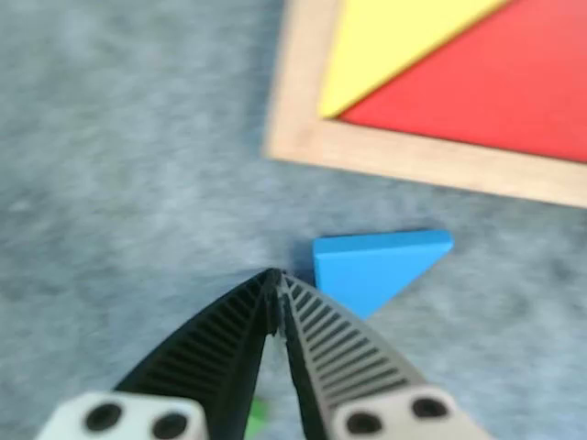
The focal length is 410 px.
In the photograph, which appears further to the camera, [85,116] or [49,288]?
[49,288]

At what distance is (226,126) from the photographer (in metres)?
0.084

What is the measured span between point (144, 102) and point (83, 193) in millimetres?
26

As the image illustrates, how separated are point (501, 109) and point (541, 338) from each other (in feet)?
0.254

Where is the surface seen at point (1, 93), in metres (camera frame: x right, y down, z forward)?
(-0.056, -0.024, 0.079)

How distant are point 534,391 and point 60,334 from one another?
144mm

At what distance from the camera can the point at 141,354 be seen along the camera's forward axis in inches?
4.55

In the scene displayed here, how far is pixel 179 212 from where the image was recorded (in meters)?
0.094

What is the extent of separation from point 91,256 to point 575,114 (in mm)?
108

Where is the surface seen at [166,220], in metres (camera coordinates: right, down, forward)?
(-0.029, 0.000, 0.095)

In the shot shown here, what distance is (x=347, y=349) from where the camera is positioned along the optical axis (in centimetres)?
8.9

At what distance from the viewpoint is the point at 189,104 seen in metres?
0.081

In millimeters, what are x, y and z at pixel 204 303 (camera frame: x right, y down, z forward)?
(-23, 22, 108)

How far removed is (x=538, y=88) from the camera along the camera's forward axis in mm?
77

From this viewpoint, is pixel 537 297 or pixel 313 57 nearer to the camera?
pixel 313 57

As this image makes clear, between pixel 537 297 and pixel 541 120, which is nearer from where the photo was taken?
pixel 541 120

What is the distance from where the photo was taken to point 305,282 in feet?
0.351

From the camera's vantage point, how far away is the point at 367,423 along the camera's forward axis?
2.85 inches

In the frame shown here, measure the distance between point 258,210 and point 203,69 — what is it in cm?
3.2

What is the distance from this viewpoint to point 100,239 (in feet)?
0.316

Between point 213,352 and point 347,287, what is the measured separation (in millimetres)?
35
